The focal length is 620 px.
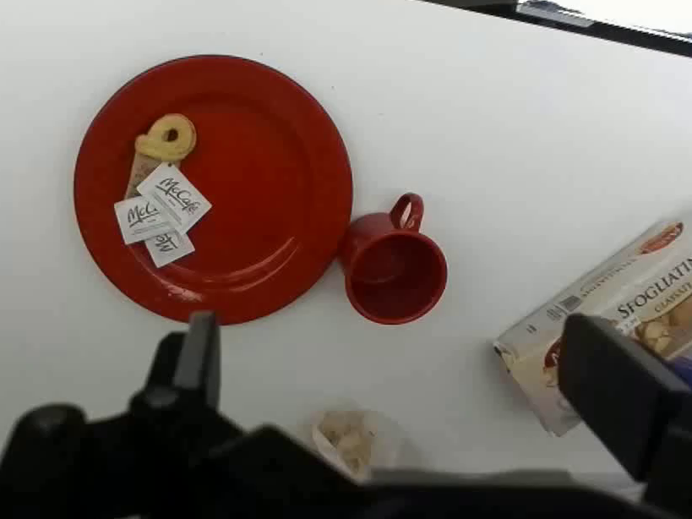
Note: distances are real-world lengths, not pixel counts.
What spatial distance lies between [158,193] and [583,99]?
41.6cm

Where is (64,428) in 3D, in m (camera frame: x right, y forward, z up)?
(-0.047, 0.098, -0.028)

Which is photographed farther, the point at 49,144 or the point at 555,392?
the point at 555,392

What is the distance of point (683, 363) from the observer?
2.397ft

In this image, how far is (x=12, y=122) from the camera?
1.763ft

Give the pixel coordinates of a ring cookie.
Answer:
(171, 137)

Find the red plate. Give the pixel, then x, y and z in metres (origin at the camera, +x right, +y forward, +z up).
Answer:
(260,177), at (-0.083, 0.594, 0.080)

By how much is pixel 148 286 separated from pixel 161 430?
0.517 meters

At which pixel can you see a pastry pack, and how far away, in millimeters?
[650,303], 616 millimeters

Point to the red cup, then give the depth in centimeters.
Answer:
[397, 277], 64.3 centimeters

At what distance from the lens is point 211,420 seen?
0.107 m

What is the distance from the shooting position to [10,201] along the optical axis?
560 mm

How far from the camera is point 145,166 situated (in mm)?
566

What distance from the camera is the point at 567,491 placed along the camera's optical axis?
10.0cm

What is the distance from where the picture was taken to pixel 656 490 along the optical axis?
0.093 meters

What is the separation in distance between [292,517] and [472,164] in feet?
1.896

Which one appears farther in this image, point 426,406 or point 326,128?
point 426,406

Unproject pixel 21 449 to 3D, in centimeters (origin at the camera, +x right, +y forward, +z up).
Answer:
(-5.2, 9.3, -3.0)

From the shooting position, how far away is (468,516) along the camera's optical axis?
0.092 m

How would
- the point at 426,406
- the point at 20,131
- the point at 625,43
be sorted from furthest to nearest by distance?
the point at 426,406
the point at 625,43
the point at 20,131

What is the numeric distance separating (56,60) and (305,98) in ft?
0.738
